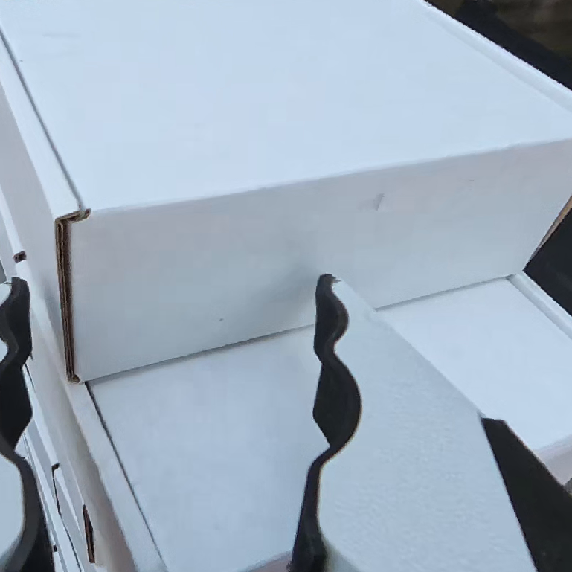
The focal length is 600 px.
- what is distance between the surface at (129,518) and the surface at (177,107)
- about 3.7 inches
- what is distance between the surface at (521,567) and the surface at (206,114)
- about 4.4 inches
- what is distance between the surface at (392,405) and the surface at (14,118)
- about 3.9 inches
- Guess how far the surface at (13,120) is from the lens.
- about 5.1 inches
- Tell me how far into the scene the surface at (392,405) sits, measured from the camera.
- about 3.8 inches
